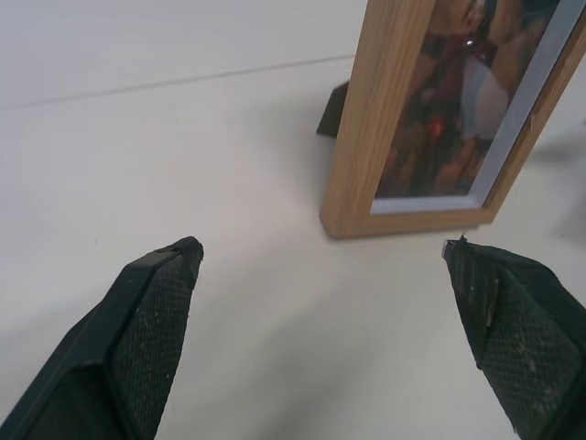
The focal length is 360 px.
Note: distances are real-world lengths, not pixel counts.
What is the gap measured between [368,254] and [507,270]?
0.13m

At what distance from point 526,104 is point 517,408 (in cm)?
18.8

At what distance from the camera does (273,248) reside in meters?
0.20

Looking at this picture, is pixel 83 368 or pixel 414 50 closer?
pixel 83 368

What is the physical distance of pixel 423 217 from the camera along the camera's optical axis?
0.22 meters

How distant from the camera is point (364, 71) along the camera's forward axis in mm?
172

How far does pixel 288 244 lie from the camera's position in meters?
0.20

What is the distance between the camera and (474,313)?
3.36 inches

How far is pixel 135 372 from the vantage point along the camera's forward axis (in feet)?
0.21

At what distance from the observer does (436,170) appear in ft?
0.70

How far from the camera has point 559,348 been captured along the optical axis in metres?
0.06

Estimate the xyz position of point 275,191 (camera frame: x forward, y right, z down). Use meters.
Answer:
(0.225, -0.011, -0.019)

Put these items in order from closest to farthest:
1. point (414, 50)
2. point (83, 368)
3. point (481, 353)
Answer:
1. point (83, 368)
2. point (481, 353)
3. point (414, 50)

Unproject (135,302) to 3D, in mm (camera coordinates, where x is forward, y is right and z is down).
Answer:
(66, -29, 15)

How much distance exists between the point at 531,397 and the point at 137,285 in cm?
7.7

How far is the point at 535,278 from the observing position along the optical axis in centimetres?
7.1

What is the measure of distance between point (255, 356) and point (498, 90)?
0.611 ft

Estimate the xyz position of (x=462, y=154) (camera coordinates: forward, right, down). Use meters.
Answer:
(0.213, 0.101, -0.040)

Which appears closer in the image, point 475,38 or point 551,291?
point 551,291

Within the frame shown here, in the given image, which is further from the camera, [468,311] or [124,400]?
[468,311]

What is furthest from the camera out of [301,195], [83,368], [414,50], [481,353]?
[301,195]
